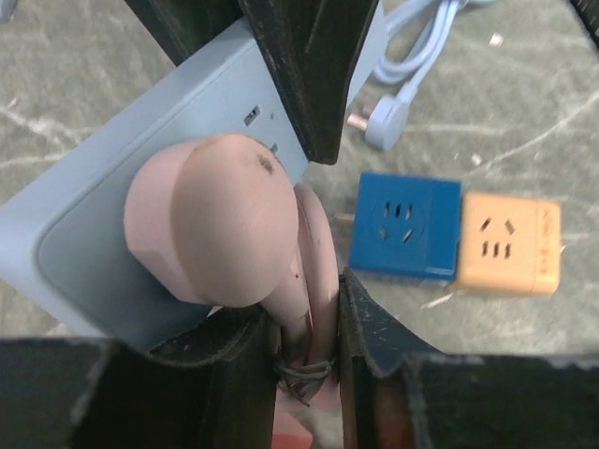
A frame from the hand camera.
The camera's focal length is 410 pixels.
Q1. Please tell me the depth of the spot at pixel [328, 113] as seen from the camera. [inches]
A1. Looks like 5.2 inches.

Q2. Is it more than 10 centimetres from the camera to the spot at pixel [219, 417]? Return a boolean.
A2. false

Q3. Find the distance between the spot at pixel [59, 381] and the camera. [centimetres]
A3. That's 3.4 centimetres.

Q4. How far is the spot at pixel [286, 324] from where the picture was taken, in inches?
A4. That's 4.6 inches.

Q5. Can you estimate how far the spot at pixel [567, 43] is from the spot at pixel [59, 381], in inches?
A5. Best guess: 15.8 inches.

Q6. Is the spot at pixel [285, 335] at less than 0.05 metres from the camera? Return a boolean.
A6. false

